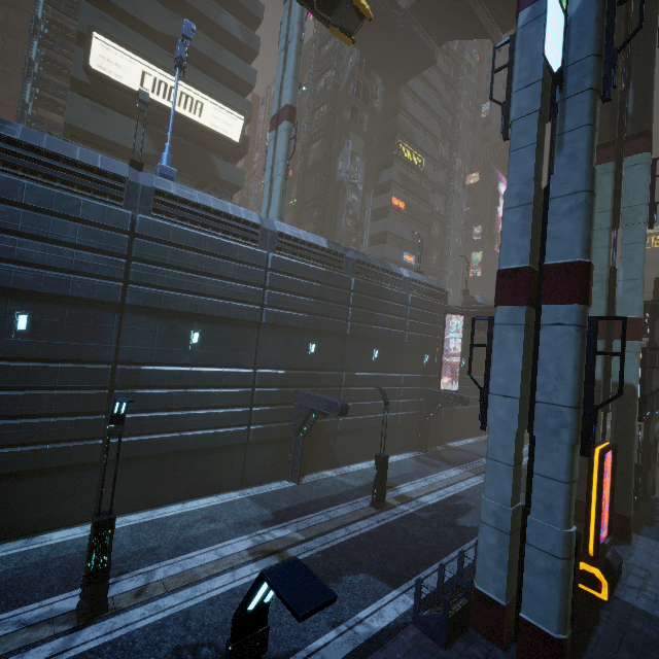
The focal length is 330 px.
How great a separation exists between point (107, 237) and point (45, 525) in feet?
34.5

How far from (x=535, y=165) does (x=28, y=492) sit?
63.0 feet

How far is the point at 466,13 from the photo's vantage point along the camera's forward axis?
27328 mm

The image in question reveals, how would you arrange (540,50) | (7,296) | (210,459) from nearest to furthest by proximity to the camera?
(540,50), (7,296), (210,459)

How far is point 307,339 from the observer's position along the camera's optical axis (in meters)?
18.8

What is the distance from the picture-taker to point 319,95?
39.9m

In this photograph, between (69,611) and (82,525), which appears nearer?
(69,611)

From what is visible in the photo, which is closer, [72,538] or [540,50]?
[540,50]

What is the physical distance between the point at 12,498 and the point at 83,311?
6.61 meters

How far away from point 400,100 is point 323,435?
1524 inches

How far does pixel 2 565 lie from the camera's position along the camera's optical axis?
9844 mm

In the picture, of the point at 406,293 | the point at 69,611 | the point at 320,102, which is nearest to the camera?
the point at 69,611

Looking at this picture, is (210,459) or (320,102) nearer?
(210,459)

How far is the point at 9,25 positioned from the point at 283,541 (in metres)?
60.8

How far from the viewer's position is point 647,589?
11.7 meters

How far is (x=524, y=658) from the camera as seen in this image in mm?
8148

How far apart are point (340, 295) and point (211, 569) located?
14348mm

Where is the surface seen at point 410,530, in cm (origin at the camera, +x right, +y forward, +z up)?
(345, 1405, -859)

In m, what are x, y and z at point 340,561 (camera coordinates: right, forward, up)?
(0.38, 11.58, -8.16)

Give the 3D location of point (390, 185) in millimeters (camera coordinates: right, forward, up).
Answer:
(7124, 38312, 16702)

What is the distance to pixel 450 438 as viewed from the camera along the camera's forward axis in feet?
96.5

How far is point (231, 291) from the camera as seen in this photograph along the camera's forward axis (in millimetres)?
15547

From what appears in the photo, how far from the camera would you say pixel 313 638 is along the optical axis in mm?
8438
